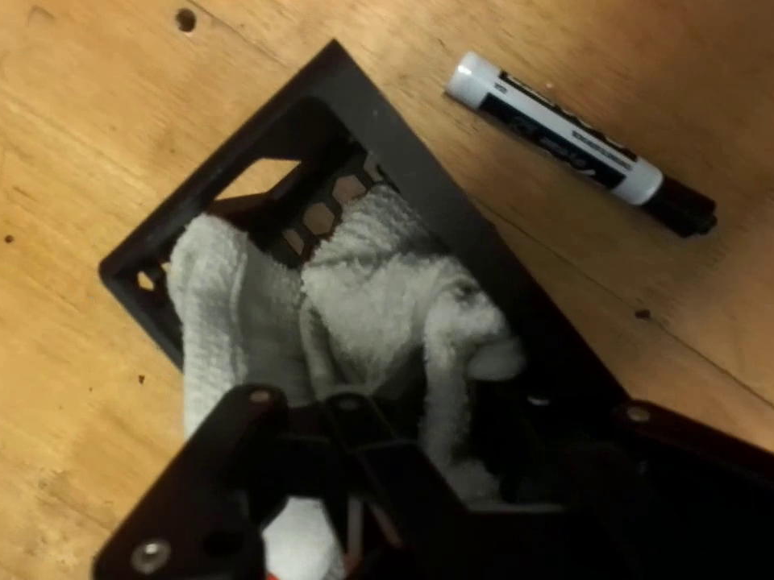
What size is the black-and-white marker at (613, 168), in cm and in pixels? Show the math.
Actual span ≈ 11.9 cm
Edge pixels: (455, 70), (711, 228)
Span in pixels = √((711 - 455)² + (228 - 70)²) = 301 px
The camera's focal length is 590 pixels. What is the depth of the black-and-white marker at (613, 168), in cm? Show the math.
Distance = focal length · actual span / span in pixels = 590 · 11.9 / 301 = 23.3 cm
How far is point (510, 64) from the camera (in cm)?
24.3
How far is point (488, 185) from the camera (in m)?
0.254
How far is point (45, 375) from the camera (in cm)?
29.9
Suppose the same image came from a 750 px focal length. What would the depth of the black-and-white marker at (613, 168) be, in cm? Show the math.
Distance = focal length · actual span / span in pixels = 750 · 11.9 / 301 = 29.7 cm
